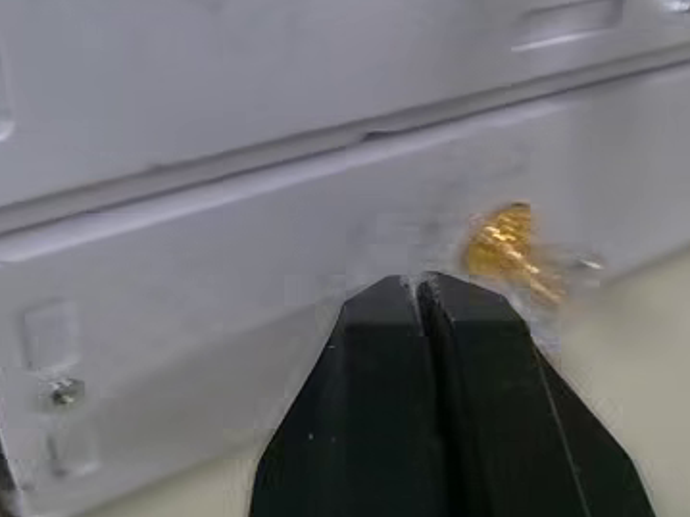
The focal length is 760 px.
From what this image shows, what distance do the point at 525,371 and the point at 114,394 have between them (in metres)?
0.05

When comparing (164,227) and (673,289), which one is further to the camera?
(673,289)

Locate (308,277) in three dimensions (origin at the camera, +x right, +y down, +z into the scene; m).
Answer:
(-0.005, 0.002, 0.098)

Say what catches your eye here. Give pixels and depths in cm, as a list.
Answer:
- gold knob (512, 252): 11.9 cm

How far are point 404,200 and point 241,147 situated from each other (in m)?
0.03

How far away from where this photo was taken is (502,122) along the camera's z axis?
3.96 inches

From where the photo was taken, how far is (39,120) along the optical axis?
6.6 centimetres

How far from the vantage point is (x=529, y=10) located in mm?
92

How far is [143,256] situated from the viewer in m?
0.08

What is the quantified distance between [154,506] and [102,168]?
0.195 feet

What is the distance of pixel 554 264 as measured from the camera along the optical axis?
0.428 ft

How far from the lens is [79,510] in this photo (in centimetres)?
10.8

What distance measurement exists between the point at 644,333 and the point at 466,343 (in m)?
0.08

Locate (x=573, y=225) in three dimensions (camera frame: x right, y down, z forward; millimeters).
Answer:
(39, -6, 131)

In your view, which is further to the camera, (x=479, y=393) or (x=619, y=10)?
(x=619, y=10)

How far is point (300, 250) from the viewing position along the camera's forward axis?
94 mm

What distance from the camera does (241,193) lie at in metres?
0.08

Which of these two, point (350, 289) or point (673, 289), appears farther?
point (673, 289)
